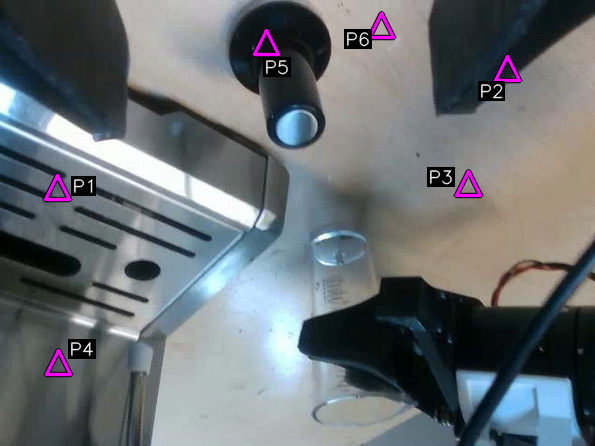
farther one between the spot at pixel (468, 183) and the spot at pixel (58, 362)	the spot at pixel (468, 183)
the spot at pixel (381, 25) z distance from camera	28.1 cm
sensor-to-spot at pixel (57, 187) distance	25.9 cm
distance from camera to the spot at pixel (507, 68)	8.8 cm
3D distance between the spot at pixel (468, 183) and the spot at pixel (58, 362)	26.7 cm
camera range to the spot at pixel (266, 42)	26.1 cm
